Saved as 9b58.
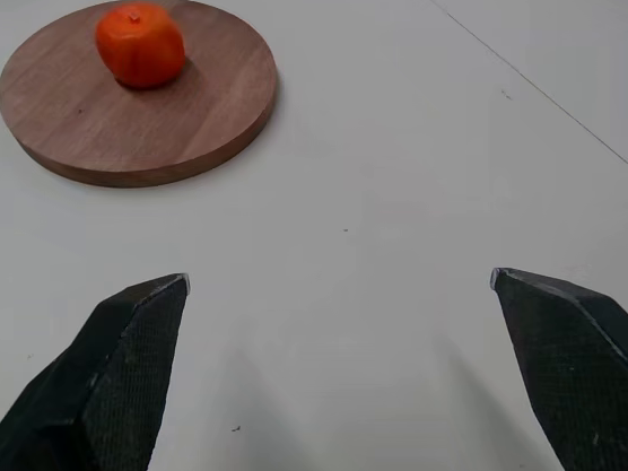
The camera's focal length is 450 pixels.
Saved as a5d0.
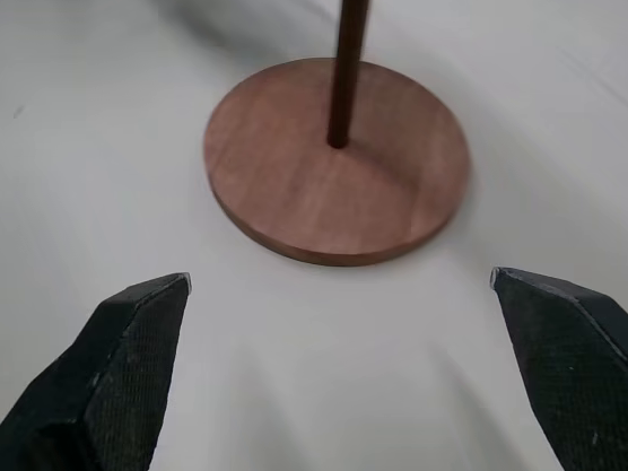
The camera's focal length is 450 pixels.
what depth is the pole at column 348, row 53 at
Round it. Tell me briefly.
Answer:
It's about 8in away.
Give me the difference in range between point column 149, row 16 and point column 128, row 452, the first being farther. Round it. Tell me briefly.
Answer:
Around 10in, I think.
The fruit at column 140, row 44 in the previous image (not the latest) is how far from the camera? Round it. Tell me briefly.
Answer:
8in or so.
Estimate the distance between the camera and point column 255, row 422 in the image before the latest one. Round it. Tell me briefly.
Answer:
It's 5in away.
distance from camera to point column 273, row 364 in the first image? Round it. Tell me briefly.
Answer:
Somewhere near 6in.
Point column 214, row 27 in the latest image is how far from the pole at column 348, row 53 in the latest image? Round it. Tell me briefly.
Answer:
Around 6in, point to point.
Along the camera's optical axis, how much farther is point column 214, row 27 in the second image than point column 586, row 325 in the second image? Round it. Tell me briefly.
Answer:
Around 9in deeper.
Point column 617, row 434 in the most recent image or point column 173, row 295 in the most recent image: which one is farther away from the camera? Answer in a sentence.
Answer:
The farther one is point column 173, row 295 in the most recent image.
